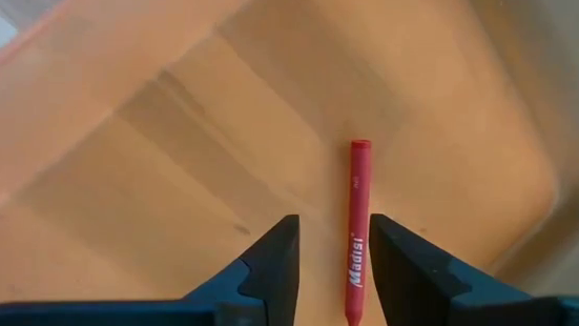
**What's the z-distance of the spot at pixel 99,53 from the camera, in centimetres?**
Approximately 11.5 cm.

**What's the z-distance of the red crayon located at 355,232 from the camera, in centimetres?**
Approximately 14.2 cm.

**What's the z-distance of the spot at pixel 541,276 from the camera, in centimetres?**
Approximately 15.8 cm.

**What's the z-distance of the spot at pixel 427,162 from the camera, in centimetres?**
Approximately 14.8 cm.

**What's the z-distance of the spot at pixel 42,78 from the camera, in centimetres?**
Approximately 11.3 cm.

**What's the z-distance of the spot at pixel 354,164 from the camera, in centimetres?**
Approximately 13.8 cm.

